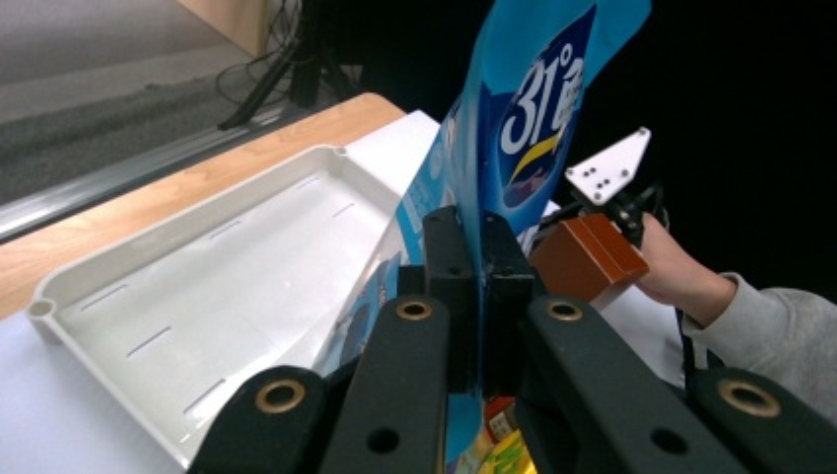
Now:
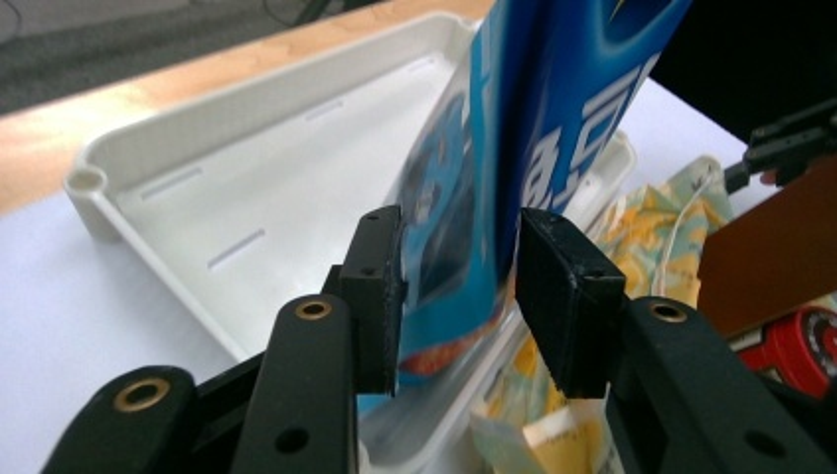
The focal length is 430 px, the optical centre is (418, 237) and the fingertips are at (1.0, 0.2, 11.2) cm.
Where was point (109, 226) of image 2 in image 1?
[55, 336]
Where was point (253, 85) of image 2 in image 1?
[175, 219]
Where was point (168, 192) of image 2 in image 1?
[101, 303]
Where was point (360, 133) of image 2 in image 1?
[251, 244]
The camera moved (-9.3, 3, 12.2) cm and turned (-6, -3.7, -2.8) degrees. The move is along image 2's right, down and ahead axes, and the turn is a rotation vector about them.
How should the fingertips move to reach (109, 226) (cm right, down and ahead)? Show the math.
In image 1: (55, 336)
Lens distortion: too large to triangulate
Depth ≈ 20.0 cm
Right of the camera = (x - centre x) * depth / focal length = (109 - 418) * 20.0 / 430 = -14.4 cm
Down from the camera = (y - centre y) * depth / focal length = (226 - 237) * 20.0 / 430 = -0.5 cm
Offset = (right, down, depth) - fingertips = (-14.4, -0.5, 20.0) - (1.0, 0.2, 11.2) = (-15.4, -0.7, 8.8) cm
Would closing now pinch that exact spot? no
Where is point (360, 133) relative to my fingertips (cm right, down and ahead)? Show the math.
In image 1: (251, 244)
Lens distortion: small
Without the rotation = (251, 244) rotated by (6, 3.7, 2.8) degrees = (282, 192)
Disparity in x = 282 - 360 = -78 px
Pixels from centre = 282 - 418 = -136 px
Depth = (focal length * move right - pixels from centre * move ahead) / disparity = (430 * (-9.3) - (-136) * 12.2) / (-78) = (-3999 - (-1659.2)) / (-78) = -2339.8 / (-78) = 30.0 cm
Right of the camera = (x - centre x) * depth / focal length = (360 - 418) * 30.0 / 430 = -4.0 cm
Down from the camera = (y - centre y) * depth / focal length = (133 - 237) * 30.0 / 430 = -7.3 cm
Offset = (right, down, depth) - fingertips = (-4.0, -7.3, 30.0) - (1.0, 0.2, 11.2) = (-5.0, -7.5, 18.8) cm
Would closing now pinch that exact spot? no
